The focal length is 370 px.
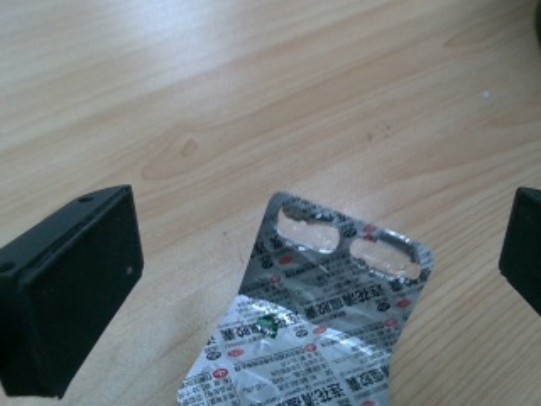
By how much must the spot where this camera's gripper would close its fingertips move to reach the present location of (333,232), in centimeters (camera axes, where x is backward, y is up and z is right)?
(-0.9, -0.8, 0.3)

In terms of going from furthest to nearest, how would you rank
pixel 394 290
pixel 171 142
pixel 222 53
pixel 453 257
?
pixel 222 53 > pixel 171 142 > pixel 453 257 > pixel 394 290

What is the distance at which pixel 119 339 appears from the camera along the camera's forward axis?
0.428ft

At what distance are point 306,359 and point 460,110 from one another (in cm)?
14.5

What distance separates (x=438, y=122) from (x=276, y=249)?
4.38 inches

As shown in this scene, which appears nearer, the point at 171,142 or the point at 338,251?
the point at 338,251

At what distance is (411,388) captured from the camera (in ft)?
0.40

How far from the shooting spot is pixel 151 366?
126 millimetres

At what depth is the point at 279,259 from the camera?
12.6 centimetres

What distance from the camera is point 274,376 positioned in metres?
0.11

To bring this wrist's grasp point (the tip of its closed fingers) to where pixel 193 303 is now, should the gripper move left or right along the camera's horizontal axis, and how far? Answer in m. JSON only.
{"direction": "left", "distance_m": 0.046}

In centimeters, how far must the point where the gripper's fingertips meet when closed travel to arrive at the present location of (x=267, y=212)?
2.3

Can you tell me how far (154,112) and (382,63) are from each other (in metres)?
0.12

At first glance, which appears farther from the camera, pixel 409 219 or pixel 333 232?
pixel 409 219

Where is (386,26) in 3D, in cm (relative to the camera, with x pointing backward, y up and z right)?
(-21.1, 10.4, 6.8)

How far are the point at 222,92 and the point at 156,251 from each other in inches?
3.38

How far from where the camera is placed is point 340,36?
0.21 meters

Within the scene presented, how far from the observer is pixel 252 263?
0.13 metres

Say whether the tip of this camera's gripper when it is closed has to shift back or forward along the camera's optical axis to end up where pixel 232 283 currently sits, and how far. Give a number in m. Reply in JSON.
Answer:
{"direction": "forward", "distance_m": 0.029}

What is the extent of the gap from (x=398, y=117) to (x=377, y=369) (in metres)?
0.12

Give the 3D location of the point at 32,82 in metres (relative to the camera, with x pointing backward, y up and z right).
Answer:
(-0.187, 0.059, -0.115)

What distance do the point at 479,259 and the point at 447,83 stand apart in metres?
0.10

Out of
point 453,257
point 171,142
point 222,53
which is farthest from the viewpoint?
point 222,53

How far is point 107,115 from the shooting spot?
0.18 meters

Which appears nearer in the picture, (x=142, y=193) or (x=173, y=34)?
(x=142, y=193)

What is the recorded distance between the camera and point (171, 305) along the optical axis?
13.6cm

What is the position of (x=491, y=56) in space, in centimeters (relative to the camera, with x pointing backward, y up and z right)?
(-20.0, 8.4, 12.6)
